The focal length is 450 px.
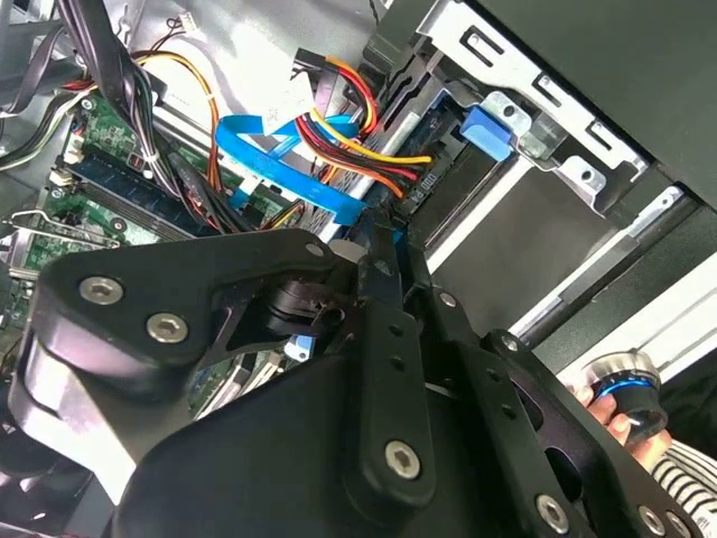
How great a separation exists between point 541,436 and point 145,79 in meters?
0.23

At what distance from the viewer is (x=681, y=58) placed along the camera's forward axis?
114mm

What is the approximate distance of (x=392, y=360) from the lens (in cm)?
8.2

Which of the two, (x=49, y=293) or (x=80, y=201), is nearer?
(x=49, y=293)

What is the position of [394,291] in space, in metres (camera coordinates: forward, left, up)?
(0.112, -0.010, -0.006)

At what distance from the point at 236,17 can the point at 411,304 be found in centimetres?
22.5

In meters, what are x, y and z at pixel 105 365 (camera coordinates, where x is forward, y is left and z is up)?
(0.065, 0.037, -0.015)

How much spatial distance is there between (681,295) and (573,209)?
256mm

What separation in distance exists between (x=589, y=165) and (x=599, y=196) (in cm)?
1.2

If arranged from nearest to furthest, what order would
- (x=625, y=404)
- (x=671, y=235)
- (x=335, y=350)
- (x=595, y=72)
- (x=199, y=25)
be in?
(x=335, y=350)
(x=595, y=72)
(x=671, y=235)
(x=199, y=25)
(x=625, y=404)

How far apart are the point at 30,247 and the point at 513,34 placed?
0.36 m

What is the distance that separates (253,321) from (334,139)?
0.256 ft

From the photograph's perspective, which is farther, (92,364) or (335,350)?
(335,350)

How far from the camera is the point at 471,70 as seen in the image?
0.400 feet

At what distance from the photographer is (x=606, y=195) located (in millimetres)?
147

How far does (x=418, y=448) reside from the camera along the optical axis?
6.5 centimetres

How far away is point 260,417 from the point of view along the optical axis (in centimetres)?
6.7

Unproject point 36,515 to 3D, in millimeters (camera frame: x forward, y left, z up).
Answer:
(292, 213, -165)

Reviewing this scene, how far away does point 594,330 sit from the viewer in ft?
0.53

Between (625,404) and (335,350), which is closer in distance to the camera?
(335,350)

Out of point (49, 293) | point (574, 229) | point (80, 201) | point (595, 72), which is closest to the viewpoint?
point (49, 293)

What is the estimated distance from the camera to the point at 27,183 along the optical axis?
0.31 m

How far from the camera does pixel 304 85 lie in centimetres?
15.0
